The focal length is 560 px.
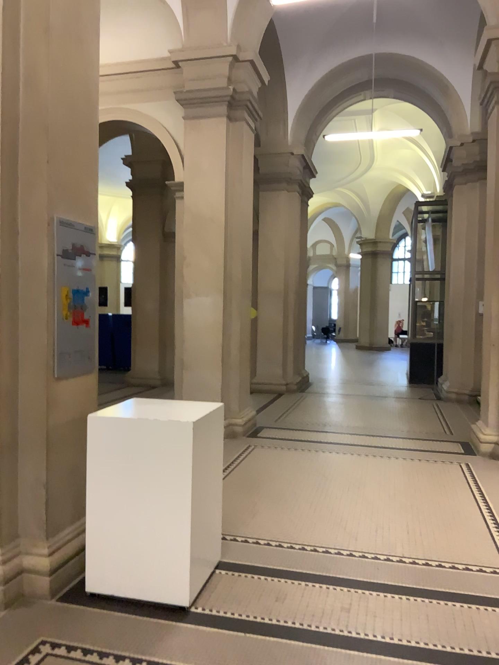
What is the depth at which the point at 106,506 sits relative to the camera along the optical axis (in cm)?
300

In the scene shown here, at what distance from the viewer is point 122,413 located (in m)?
2.97

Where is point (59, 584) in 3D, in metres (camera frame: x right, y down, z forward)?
(-1.05, 1.44, 3.08)

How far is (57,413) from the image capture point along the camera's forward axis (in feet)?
10.3

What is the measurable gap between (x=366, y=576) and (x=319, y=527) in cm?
74

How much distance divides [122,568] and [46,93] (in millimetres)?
2604

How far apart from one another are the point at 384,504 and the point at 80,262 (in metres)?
3.04

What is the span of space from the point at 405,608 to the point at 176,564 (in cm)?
125

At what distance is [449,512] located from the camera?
14.3 ft

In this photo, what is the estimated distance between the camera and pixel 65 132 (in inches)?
124

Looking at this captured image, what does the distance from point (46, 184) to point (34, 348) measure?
90 centimetres

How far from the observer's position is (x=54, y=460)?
3.13 m

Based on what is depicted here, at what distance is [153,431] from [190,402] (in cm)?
26

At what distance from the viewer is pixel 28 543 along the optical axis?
9.97 ft

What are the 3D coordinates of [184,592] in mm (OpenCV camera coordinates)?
(-334, 1398, 2910)

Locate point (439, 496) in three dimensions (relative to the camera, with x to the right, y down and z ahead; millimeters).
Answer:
(1604, 1438, 4676)

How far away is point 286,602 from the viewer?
3.00 metres

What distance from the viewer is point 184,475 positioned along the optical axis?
2861 mm
